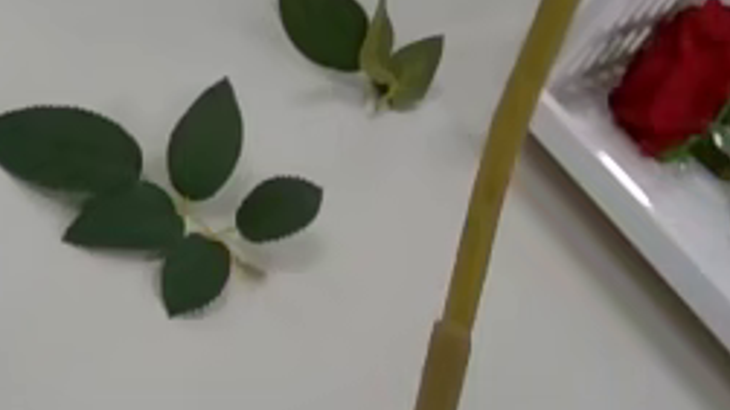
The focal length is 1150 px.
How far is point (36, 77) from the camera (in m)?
0.524
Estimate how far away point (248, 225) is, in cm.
50.8
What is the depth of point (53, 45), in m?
0.545
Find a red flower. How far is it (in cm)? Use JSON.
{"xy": [687, 71], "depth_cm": 72.0}
